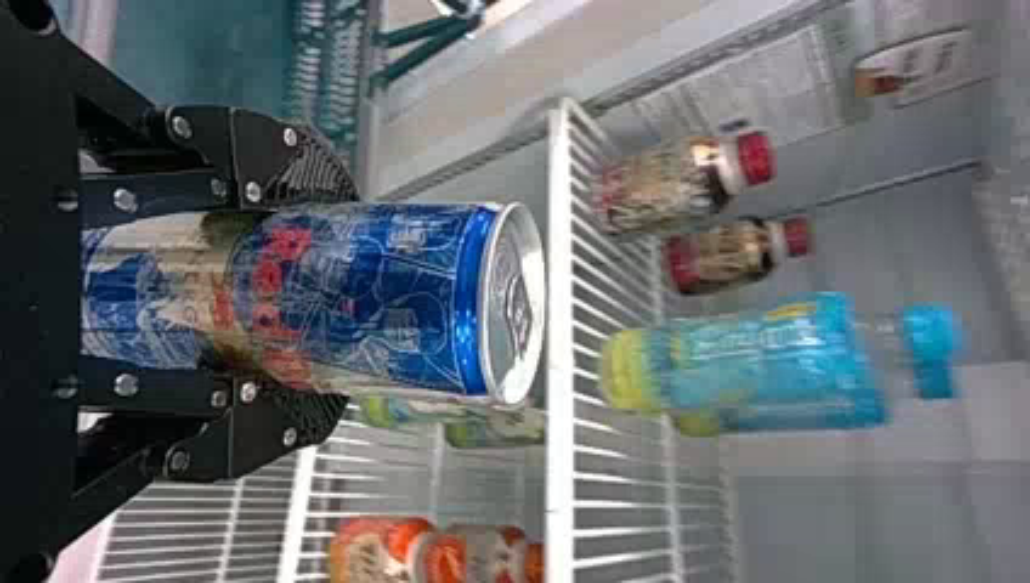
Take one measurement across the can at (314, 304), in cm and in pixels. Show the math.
True size ≈ 4.9 cm
Edges: (314, 205), (314, 389)
Size in pixels = 389 − 205 = 184 px
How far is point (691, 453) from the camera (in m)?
0.54
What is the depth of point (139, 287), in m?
0.14
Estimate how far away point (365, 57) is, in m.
0.50
